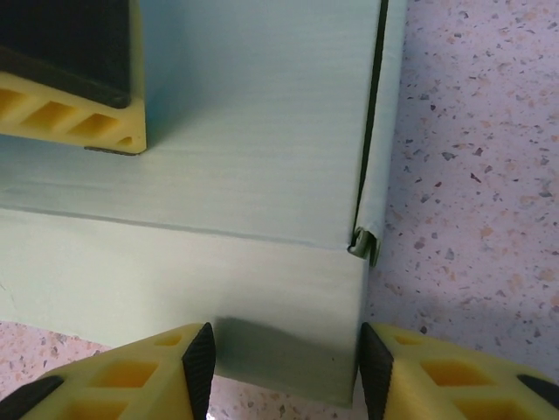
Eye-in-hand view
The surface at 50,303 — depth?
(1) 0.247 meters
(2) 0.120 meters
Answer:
2
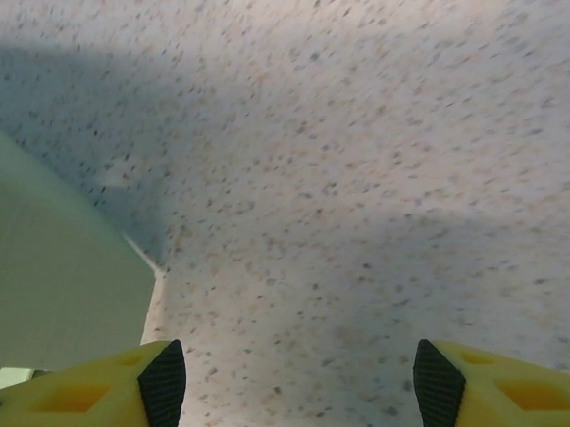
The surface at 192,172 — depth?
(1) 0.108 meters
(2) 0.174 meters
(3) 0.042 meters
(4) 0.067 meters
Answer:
2
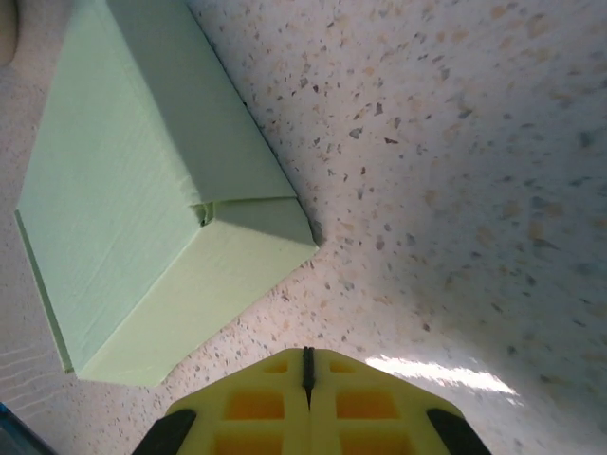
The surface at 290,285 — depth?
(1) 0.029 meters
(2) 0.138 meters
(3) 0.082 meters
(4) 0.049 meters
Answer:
2
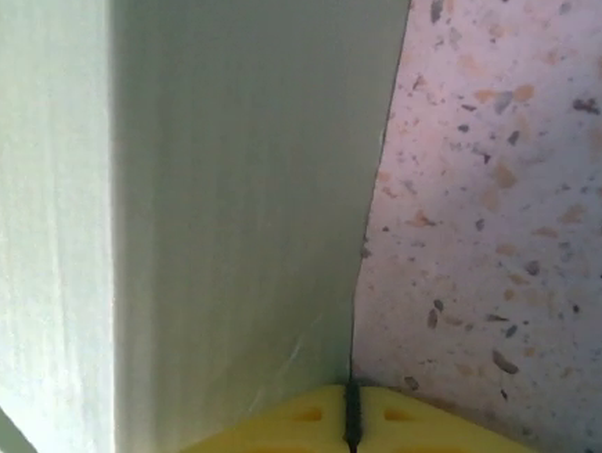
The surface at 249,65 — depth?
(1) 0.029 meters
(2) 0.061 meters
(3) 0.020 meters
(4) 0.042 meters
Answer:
2
